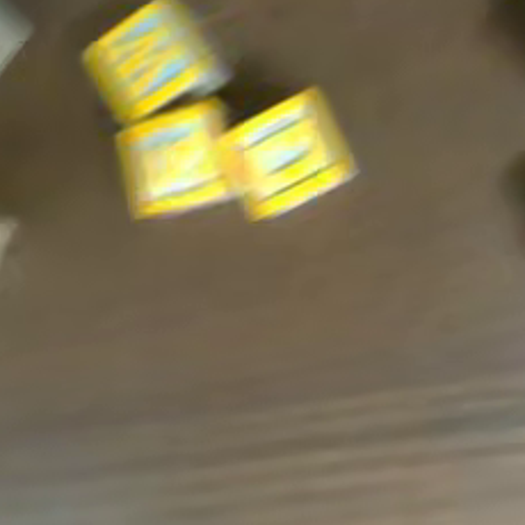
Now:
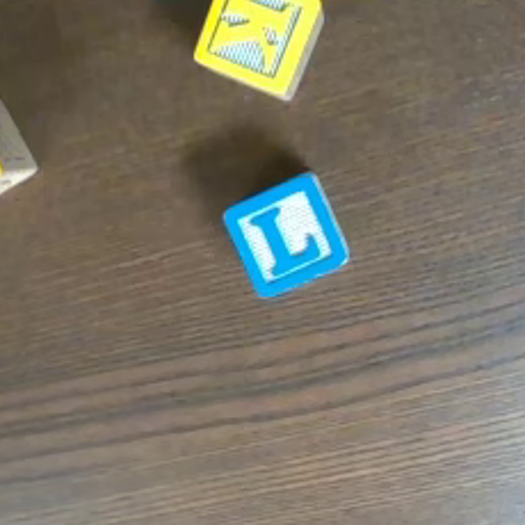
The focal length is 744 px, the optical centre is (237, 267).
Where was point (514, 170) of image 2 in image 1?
out of view
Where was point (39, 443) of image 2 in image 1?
[328, 458]
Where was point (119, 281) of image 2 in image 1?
[431, 293]
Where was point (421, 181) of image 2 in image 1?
out of view
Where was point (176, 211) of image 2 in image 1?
[499, 223]
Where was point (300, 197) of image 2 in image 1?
out of view
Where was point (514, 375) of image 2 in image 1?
out of view
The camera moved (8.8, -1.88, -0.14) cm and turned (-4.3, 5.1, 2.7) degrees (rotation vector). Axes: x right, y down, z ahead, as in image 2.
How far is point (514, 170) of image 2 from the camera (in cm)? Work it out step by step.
Same point in image 1: out of view, so can't triangulate
Depth by eye: about 24.6 cm
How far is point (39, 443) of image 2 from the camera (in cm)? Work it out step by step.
Same point in image 1: (328, 458)
Lens distortion: small
Without the rotation = (328, 458) rotated by (4.3, -5.1, -2.7) degrees = (268, 396)
Disparity in x = 268 - 39 = 229 px
Pixels from centre = 268 - 237 = 31 px
Depth = (focal length * move right - pixels from centre * move ahead) / disparity = (744 * 8.8 - 31 * (-0.14)) / 229 = (6547.2 - (-4.34)) / 229 = 6551.54 / 229 = 28.6 cm
